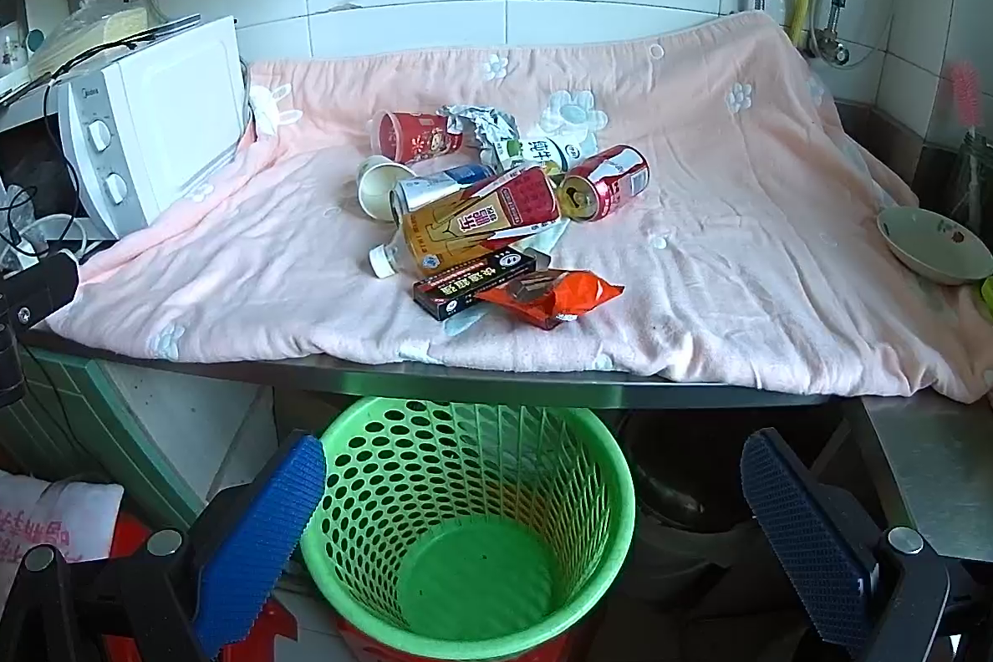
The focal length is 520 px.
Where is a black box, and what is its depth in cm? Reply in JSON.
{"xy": [476, 283], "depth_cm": 44.8}
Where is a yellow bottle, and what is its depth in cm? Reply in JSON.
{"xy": [481, 221], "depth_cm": 45.6}
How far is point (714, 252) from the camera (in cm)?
53.2
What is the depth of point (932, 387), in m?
0.360
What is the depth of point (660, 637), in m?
0.827
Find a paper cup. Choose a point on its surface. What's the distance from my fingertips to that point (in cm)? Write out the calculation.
Where the fingertips would meet: pixel (532, 431), depth ~ 12.9 cm
Paper cup: pixel (384, 180), depth ~ 55.5 cm
Ahead = object depth - fingertip depth = 55.5 - 12.9 = 42.6 cm
Right of the fingertips ~ -16.3 cm
Down from the fingertips ~ -15.9 cm
Total distance = sqrt(ahead**2 + right**2 + down**2) = sqrt(42.6**2 + (-16.3)**2 + (-15.9)**2) = 48.3 cm
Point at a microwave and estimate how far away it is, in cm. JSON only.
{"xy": [155, 122], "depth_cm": 50.6}
